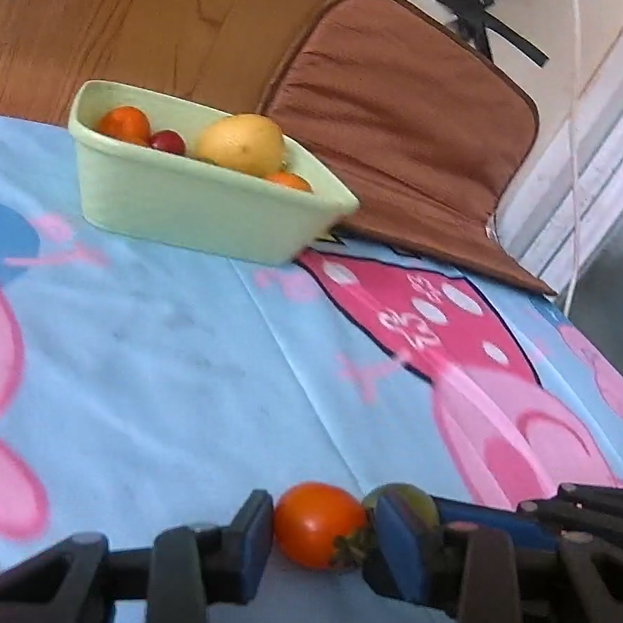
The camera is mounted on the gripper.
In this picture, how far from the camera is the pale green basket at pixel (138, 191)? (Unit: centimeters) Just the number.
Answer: 23
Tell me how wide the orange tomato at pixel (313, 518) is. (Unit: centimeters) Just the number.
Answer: 2
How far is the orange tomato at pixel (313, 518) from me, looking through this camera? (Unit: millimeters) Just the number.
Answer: 149
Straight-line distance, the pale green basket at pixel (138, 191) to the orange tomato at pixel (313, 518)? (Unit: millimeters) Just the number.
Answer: 182
